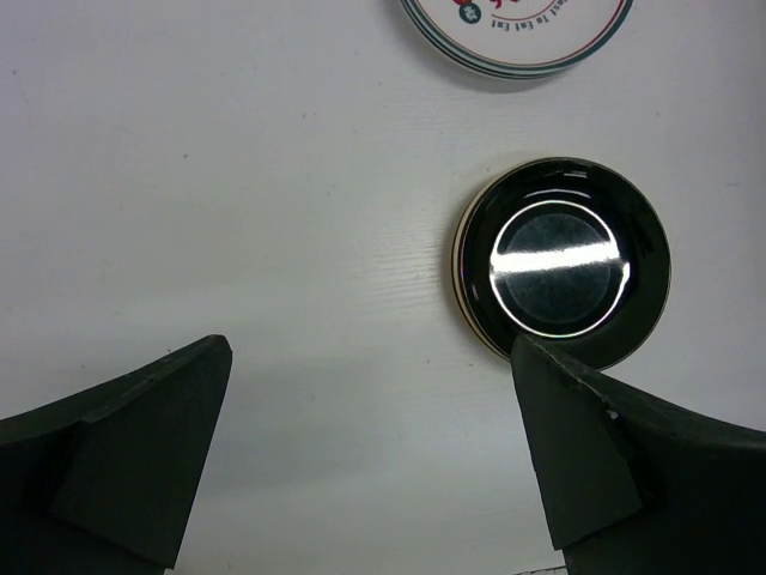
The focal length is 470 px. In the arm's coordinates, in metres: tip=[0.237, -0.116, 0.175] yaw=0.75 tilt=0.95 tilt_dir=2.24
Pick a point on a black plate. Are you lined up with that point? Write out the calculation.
Black plate: pixel (563, 254)
Going straight down, the gripper lands at: (352, 334)
Error right in the image ≈ 0.147 m
Error up in the image ≈ 0.054 m
Image right, in the arm's axes = (cos(yaw), sin(yaw)) = (cos(0.75), sin(0.75)) = (0.732, 0.682)
Image up, in the arm's axes = (-sin(yaw), cos(yaw)) = (-0.682, 0.732)
Move = error right · image right + error up · image up = 0.147 · (0.732, 0.682) + 0.054 · (-0.682, 0.732) = (0.071, 0.140) m
Target = tip + move = (0.237, -0.116) + (0.071, 0.140) = (0.308, 0.024) m
Length of the move = √(0.071² + 0.140²) = 0.157 m
Lined up (within 0.02 m)? 0.157 ≥ 0.02, so no
